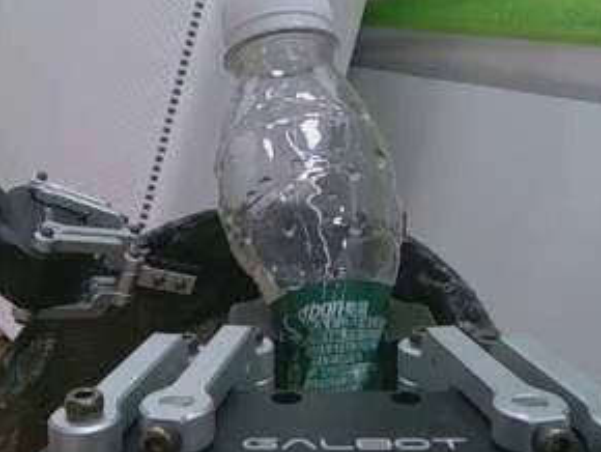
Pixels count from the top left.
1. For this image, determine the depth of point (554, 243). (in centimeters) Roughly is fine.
102 centimetres
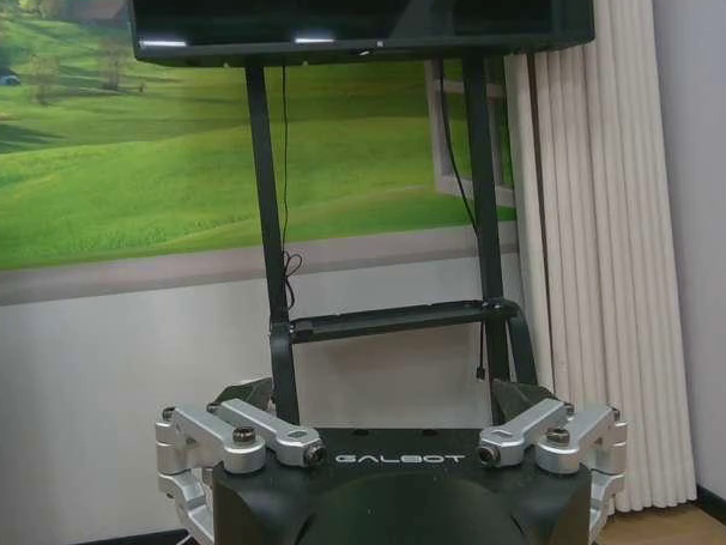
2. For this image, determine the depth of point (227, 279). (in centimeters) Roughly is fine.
94 centimetres
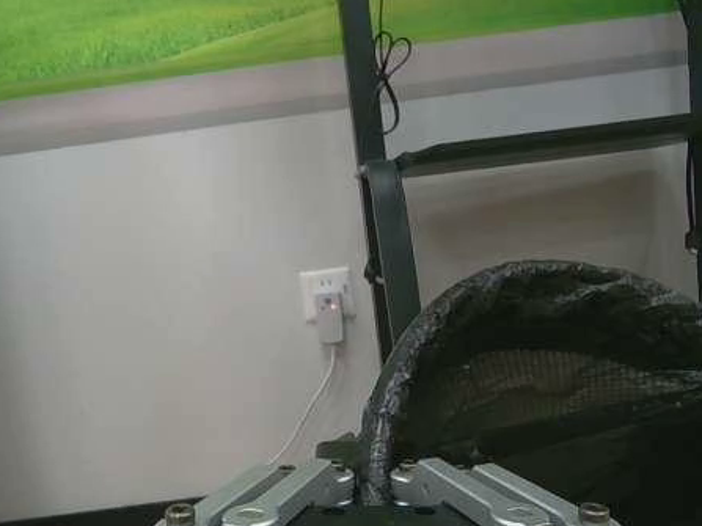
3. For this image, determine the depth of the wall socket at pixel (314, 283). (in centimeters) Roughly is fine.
85 centimetres
